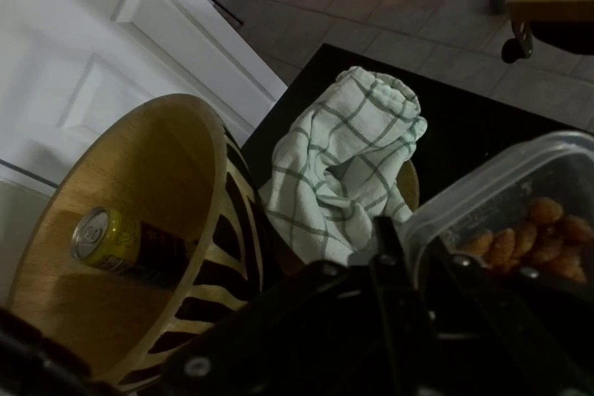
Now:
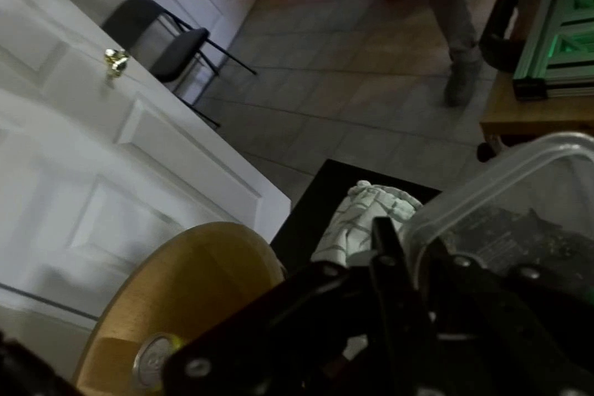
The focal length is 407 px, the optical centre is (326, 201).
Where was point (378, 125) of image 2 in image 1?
[410, 32]
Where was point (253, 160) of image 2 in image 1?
[274, 63]
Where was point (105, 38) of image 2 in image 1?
out of view
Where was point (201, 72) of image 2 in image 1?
out of view
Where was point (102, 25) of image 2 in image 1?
out of view
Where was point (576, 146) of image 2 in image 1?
moved
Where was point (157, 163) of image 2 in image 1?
[161, 49]
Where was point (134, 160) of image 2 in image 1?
[135, 42]
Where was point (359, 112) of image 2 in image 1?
[391, 16]
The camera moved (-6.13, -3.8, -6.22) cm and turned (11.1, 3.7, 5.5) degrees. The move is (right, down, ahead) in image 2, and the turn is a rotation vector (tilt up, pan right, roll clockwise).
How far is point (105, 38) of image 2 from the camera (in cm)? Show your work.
Same point in image 1: out of view, so can't triangulate
Estimated depth ≈ 126.4 cm
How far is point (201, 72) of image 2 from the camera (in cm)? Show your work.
Same point in image 1: out of view, so can't triangulate
Estimated depth ≈ 336.3 cm
